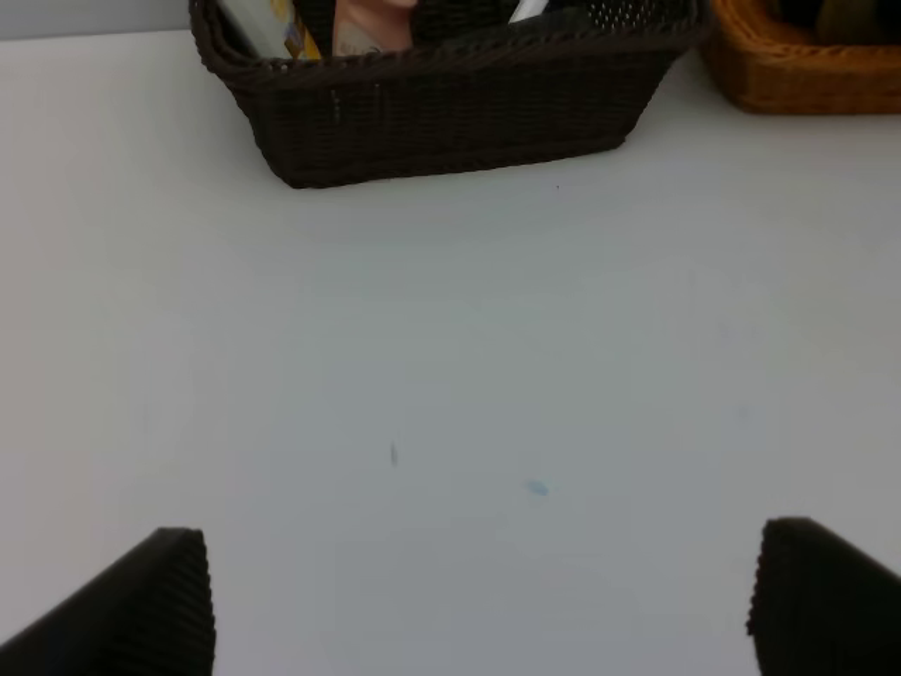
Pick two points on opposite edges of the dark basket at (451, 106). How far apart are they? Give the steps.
True size ≈ 19.8 cm
Edges: (232, 93), (652, 93)
Size in the image = 652 - 232 = 420 px
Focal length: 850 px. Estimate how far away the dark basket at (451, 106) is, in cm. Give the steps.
Distance from the camera = focal length · true size / size in the image = 850 · 19.8 / 420 = 40.1 cm
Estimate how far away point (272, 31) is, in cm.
38.3
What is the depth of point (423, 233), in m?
0.417
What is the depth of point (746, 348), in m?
0.381
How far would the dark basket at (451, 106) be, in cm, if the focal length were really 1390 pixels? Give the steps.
Distance from the camera = focal length · true size / size in the image = 1390 · 19.8 / 420 = 65.5 cm
